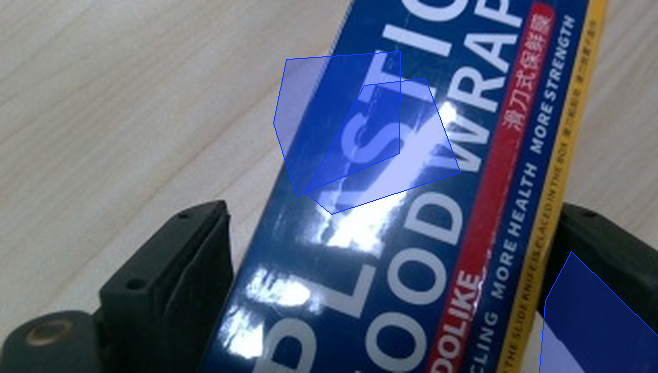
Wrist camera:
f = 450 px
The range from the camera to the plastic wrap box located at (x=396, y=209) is 0.08 meters.
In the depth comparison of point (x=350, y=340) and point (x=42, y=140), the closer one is point (x=350, y=340).
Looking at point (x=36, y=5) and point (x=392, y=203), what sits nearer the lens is point (x=392, y=203).
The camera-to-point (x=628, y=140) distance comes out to 0.14 meters.
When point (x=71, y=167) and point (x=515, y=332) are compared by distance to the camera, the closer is point (x=515, y=332).
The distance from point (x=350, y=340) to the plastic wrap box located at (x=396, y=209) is 0.02 meters.
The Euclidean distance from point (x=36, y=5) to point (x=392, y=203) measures 0.14 meters.
